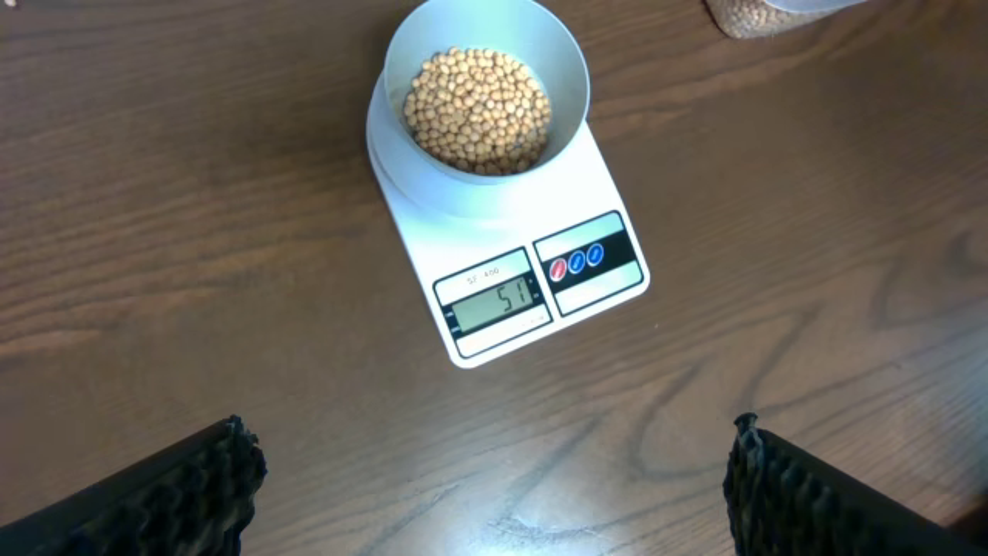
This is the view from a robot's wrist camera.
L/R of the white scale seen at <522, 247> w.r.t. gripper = right
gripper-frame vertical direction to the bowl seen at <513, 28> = up
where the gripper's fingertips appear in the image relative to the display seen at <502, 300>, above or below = below
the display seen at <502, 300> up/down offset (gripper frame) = 9 cm down
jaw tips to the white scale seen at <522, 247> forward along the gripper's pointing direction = 24 cm
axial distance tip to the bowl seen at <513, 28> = 28 cm
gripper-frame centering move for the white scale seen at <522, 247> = 2 cm to the right, 6 cm down
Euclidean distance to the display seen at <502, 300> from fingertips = 24 cm
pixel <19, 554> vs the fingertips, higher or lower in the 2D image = lower
